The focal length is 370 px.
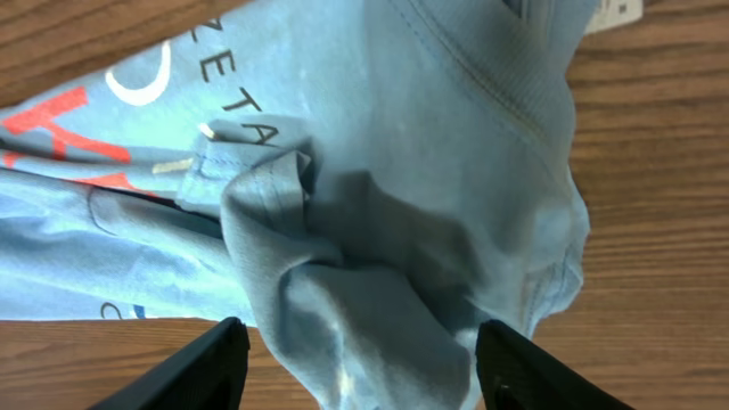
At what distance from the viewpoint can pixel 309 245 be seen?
14.1cm

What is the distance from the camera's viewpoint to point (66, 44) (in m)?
0.156

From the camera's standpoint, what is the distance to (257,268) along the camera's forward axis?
126 mm

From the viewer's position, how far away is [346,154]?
14.0cm

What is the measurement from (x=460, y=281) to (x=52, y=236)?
0.709 ft

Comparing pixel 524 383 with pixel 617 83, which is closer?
pixel 524 383

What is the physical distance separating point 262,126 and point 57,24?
10.0 cm

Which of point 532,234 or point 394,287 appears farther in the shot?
point 394,287

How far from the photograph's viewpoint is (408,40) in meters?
0.105

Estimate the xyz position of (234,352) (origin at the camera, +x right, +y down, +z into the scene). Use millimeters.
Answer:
(-30, 35, 86)

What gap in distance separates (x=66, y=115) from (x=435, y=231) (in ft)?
0.527

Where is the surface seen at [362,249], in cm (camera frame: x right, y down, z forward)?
(0.1, 2.0, 15.6)

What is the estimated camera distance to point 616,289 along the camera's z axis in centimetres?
16.6

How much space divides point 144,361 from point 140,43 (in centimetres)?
22.5

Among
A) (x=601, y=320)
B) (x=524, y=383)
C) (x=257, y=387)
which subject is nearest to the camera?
(x=524, y=383)

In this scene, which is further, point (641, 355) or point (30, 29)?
point (641, 355)

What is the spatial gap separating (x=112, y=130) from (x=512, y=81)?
0.509 feet

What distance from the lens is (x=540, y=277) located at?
0.133 metres

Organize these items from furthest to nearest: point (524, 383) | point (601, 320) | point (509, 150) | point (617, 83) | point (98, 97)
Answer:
point (601, 320) → point (98, 97) → point (617, 83) → point (509, 150) → point (524, 383)

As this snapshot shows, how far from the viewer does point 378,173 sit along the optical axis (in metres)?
0.133

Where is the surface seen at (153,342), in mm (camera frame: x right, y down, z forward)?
(-143, 96, 252)

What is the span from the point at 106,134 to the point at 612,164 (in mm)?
205

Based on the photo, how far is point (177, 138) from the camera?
0.491 ft
